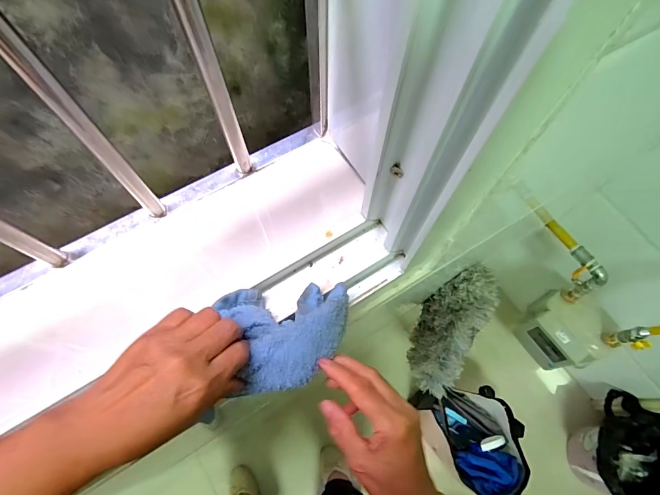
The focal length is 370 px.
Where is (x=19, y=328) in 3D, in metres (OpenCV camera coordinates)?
(-0.303, 0.079, 0.359)

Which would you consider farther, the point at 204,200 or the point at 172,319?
the point at 204,200

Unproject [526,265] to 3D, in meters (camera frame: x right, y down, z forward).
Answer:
(0.658, 0.062, 1.208)

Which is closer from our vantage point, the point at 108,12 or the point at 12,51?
the point at 12,51

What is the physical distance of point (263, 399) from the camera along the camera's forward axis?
44.48 inches

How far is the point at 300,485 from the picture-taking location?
1.056m

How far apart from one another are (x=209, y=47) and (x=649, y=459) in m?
1.388

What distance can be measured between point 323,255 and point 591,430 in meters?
1.138

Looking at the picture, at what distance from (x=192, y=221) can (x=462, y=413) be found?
0.975m

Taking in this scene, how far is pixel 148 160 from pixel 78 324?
0.792 metres

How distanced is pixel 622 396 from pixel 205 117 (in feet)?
4.708

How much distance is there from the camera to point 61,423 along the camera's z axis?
0.738 ft

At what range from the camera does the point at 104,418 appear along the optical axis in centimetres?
23.1

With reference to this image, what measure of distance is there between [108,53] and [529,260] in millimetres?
1266

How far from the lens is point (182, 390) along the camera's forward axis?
0.809 feet

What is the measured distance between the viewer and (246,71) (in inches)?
38.83

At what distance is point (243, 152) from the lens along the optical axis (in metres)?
0.406

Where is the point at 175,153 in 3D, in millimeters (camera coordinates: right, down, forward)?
(-447, -269, 1081)

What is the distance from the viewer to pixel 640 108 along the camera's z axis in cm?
68.7

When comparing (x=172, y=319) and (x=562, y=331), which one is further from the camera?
(x=562, y=331)

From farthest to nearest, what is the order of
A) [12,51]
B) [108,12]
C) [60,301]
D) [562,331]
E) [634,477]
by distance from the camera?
1. [634,477]
2. [562,331]
3. [108,12]
4. [60,301]
5. [12,51]

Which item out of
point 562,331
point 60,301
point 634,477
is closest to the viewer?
point 60,301

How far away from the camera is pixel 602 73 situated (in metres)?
0.712
